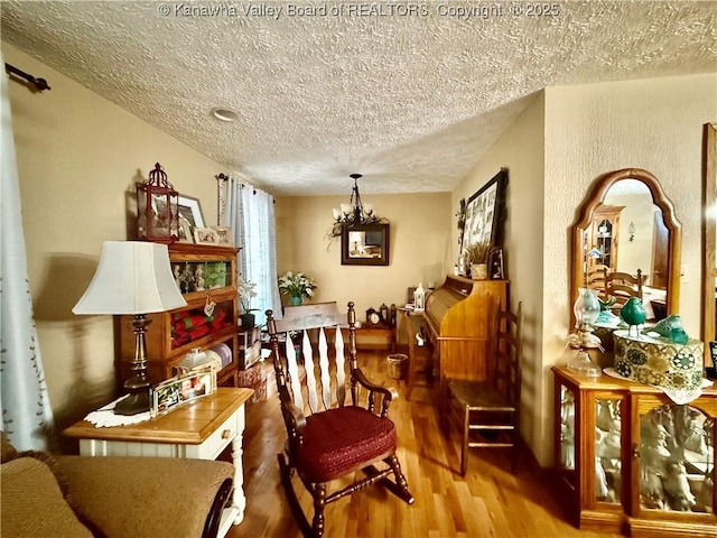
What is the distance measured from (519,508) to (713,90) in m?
2.55

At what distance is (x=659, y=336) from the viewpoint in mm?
1429

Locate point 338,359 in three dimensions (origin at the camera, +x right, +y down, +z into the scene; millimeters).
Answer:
(-135, 621, 1869)

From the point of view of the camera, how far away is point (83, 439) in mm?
1175

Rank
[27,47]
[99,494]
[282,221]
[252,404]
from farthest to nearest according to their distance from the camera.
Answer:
[282,221] > [252,404] > [27,47] > [99,494]

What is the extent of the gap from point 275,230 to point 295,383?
2.69 m

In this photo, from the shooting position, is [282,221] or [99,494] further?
[282,221]

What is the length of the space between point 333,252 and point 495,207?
255 cm

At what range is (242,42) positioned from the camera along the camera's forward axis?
122cm

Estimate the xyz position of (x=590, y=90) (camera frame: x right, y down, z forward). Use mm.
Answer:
(1357, -1043, 1584)

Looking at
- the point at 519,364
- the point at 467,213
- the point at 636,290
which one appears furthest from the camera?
the point at 467,213

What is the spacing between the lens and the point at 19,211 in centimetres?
113

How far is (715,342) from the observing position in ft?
4.85

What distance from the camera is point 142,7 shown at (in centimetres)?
106

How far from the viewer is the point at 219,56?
131cm

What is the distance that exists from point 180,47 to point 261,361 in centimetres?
249

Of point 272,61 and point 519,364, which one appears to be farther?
point 519,364

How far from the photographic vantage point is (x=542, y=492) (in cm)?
159

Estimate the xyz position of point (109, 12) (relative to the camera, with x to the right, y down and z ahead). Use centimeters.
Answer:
(-99, -102, 108)

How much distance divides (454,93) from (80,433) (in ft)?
8.26

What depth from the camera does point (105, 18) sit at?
1107mm

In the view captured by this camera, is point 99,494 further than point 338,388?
No

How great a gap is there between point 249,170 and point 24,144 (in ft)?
6.10
